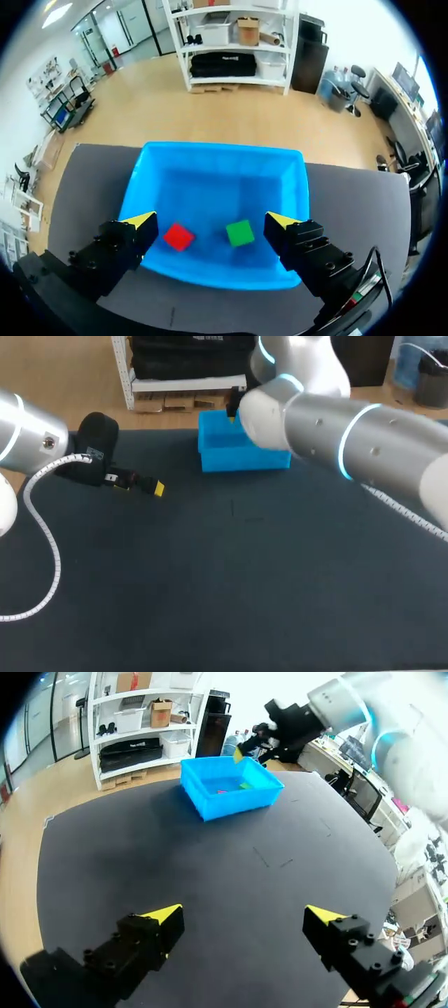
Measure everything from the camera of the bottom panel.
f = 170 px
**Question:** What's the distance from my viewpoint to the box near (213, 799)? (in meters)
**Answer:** 0.311

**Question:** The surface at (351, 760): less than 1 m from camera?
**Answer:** Nope.

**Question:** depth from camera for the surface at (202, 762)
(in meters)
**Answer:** 0.407

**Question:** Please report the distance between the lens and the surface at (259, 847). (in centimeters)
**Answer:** 34.4

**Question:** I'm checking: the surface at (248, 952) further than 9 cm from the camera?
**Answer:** Yep.

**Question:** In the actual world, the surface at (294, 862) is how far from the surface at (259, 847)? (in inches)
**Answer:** 3.3

